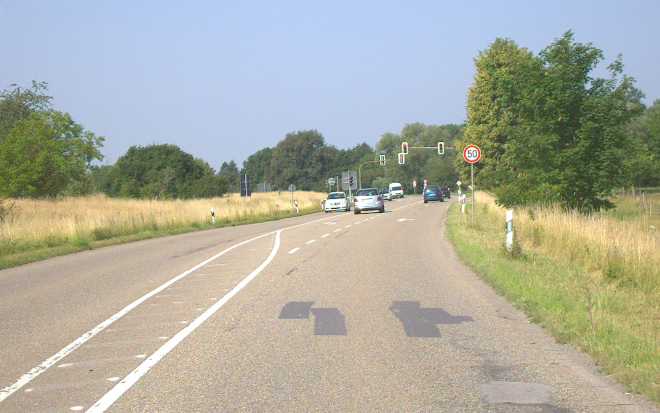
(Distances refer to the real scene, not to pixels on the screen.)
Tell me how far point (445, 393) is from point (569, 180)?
3738 centimetres

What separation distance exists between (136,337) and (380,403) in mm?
5114

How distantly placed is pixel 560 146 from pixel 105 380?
37.0m

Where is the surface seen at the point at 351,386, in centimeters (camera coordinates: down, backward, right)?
(140, -1170, 17)

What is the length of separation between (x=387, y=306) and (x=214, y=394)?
26.9 feet

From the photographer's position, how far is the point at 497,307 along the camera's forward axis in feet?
63.1

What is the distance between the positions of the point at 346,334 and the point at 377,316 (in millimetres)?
2106

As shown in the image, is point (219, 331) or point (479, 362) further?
point (219, 331)

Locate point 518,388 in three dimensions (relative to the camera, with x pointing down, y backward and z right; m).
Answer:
(1.41, -11.68, 1.47)

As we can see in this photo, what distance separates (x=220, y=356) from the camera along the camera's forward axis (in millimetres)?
13535

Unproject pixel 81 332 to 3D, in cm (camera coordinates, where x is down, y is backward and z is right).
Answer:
(132, -1569, -261)

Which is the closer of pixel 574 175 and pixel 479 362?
pixel 479 362

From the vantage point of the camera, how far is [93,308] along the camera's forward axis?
1921 centimetres

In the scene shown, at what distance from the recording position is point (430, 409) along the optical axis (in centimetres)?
1045

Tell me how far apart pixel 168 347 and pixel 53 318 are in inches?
144

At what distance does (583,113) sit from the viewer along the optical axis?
48171 millimetres

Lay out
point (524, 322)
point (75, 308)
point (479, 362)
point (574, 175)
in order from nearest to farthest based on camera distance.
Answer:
point (479, 362) < point (524, 322) < point (75, 308) < point (574, 175)

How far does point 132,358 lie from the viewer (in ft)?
43.8

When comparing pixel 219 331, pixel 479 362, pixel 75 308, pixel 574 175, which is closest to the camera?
pixel 479 362

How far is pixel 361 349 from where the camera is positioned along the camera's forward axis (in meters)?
14.2

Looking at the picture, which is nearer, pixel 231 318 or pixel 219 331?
pixel 219 331

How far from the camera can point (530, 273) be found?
23618 mm

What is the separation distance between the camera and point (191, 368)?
12.7 meters
